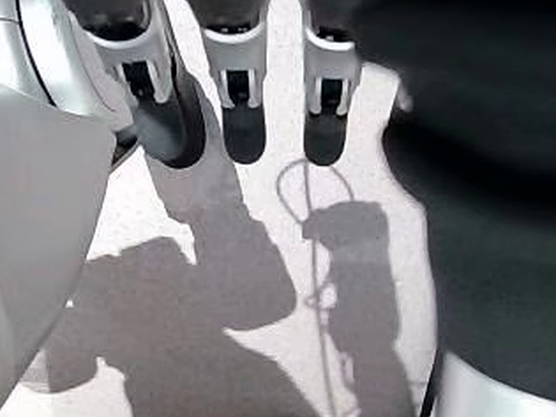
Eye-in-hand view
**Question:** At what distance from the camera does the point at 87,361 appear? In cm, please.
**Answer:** 71.0 cm

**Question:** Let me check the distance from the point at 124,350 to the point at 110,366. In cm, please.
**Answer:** 3.2 cm

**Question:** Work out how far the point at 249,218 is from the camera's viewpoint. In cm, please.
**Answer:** 68.6 cm

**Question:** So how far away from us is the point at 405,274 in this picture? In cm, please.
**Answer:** 71.9 cm

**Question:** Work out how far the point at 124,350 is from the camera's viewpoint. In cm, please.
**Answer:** 71.1 cm

